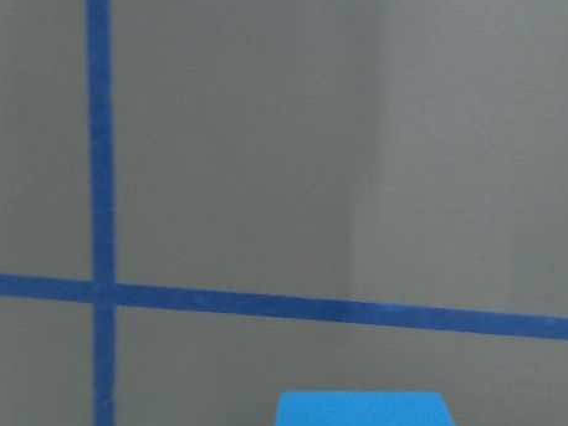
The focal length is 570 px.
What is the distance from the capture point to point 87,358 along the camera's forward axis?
0.26m

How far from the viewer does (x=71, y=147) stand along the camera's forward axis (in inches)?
9.78

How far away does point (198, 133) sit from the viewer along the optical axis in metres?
0.24

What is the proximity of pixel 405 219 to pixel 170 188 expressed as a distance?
101mm

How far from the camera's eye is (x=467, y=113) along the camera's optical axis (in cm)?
23.3

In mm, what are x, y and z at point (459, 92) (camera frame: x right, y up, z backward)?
(72, 50, -232)

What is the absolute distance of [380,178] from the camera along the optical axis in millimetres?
239

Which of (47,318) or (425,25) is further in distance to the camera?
(47,318)

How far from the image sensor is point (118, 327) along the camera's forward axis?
25.7 centimetres

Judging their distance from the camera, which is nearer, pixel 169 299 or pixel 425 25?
pixel 425 25

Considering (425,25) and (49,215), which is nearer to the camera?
(425,25)

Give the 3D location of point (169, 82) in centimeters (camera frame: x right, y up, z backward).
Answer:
(-4.7, 5.4, -24.2)

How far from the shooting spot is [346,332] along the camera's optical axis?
9.79 inches

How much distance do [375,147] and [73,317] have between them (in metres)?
0.15

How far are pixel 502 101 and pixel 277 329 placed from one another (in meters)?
0.14

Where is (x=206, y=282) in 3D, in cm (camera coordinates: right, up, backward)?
(-3.3, -3.0, -25.1)

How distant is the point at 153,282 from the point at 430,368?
0.415ft

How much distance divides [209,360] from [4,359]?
9.2 cm

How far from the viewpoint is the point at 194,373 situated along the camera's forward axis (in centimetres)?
25.7

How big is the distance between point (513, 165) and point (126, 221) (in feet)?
0.54

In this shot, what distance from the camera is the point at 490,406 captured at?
0.812ft
